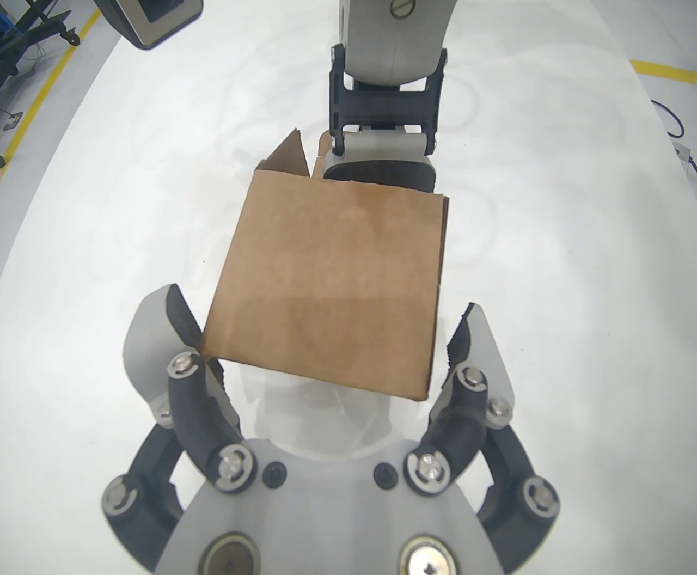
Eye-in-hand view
From this vantage point, how far off is the point at [64, 273]? Tell me briefly.
The camera is 19.5 cm from the point at [64, 273].
How far does the point at [284, 337] lie from the point of view of this shot? Tell me briefly.
8.6 cm or so.
Is the point at [393, 254] nearer to the camera than the point at [248, 156], or the other way round? Tell me briefly.
The point at [393, 254] is closer.
Is the distance from the camera to the point at [91, 200] smaller than the distance from the camera to the point at [145, 44]? Return a boolean.
False
So how far away from us is the point at [77, 367] in this picture? Tell me briefly.
Looks like 17.3 cm.
